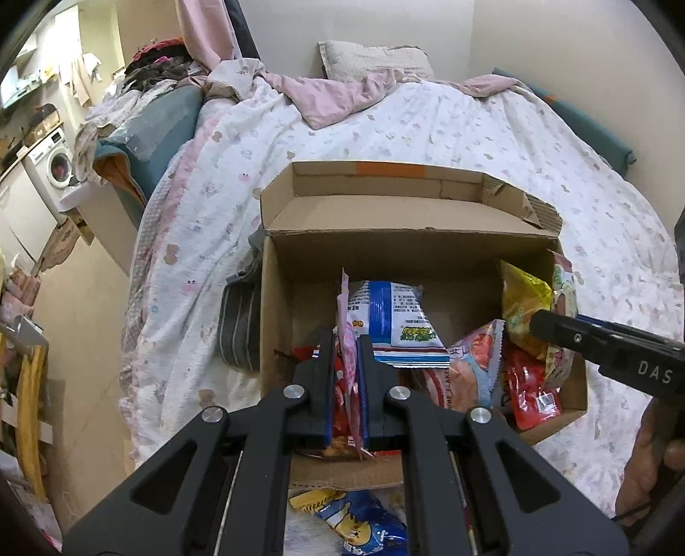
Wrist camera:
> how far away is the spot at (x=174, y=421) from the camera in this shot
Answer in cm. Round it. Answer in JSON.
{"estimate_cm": 21}
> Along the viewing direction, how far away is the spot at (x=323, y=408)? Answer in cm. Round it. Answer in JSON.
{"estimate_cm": 8}
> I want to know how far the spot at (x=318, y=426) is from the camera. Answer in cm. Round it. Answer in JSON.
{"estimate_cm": 7}
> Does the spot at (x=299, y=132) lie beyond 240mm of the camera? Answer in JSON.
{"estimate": true}
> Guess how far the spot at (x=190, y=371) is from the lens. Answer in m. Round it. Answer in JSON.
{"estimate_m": 0.25}
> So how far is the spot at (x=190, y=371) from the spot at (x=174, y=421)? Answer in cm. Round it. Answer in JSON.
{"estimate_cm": 6}
